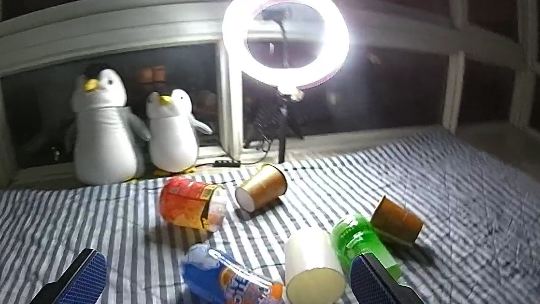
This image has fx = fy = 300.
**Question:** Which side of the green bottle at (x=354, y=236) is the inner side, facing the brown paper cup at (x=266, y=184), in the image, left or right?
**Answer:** Left.

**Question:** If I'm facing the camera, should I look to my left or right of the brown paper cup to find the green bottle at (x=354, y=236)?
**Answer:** Left.

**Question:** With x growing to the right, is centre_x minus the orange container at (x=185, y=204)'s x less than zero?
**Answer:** No.

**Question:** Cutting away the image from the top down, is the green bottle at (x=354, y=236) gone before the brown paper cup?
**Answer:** No.

